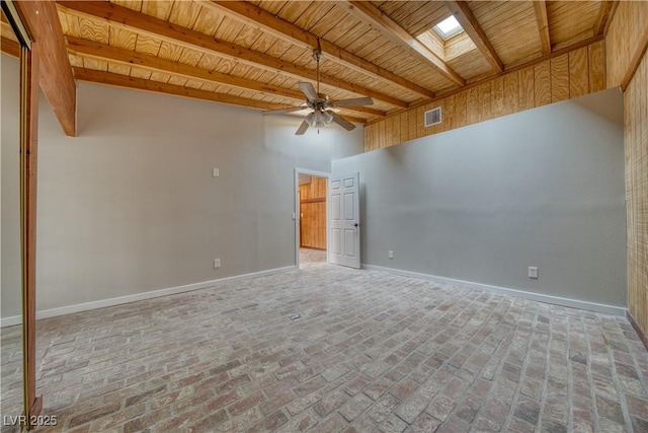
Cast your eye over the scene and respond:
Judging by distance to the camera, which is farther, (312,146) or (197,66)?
(312,146)

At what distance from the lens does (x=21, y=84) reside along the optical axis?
137 centimetres

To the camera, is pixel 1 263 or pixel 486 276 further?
pixel 486 276

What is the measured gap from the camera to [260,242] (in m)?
4.67

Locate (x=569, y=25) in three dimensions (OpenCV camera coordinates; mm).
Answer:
(2945, -2283, 3057)

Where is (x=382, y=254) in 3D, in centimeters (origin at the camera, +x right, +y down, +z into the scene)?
(114, 73, 499)

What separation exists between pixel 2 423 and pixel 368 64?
4.64 m

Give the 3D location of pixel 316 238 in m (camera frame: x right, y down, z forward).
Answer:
(-0.25, 0.74, 8.41)

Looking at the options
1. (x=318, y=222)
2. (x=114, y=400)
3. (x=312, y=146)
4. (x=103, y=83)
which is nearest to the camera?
(x=114, y=400)

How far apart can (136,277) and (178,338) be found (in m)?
1.65

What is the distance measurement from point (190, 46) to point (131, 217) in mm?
2322

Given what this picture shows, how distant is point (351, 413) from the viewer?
148 cm

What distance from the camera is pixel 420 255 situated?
4.38 metres

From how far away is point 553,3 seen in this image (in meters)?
2.73

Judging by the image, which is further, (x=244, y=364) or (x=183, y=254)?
(x=183, y=254)

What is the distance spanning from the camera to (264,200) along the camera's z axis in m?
4.75

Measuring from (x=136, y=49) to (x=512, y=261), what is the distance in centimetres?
542

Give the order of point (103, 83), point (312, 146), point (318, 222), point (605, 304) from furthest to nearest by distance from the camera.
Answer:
point (318, 222) > point (312, 146) > point (103, 83) > point (605, 304)

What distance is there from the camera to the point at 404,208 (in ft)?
15.2

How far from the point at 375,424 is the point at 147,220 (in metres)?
3.70

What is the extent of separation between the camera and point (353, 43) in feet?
10.5

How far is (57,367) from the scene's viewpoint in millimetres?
1961

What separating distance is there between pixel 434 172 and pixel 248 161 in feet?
10.5
